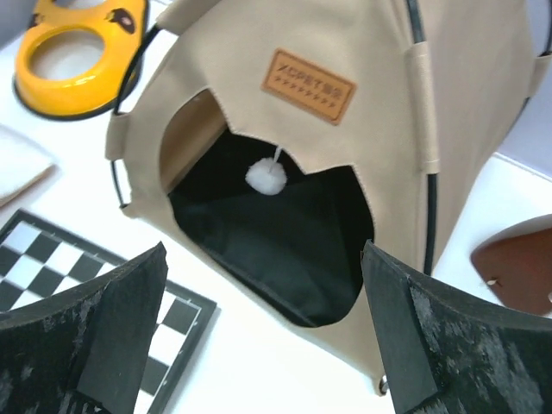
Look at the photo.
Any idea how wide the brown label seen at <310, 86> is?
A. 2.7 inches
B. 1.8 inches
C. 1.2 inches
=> C. 1.2 inches
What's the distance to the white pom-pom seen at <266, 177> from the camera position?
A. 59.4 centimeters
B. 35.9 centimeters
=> B. 35.9 centimeters
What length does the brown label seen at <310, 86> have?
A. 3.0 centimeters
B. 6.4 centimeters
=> B. 6.4 centimeters
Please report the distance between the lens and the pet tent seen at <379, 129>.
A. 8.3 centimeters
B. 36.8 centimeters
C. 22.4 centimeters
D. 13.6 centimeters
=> C. 22.4 centimeters
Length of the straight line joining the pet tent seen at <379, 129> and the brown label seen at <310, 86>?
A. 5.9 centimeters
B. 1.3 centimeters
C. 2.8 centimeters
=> A. 5.9 centimeters
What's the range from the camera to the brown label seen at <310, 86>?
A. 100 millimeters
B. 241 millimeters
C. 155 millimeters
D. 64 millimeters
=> B. 241 millimeters
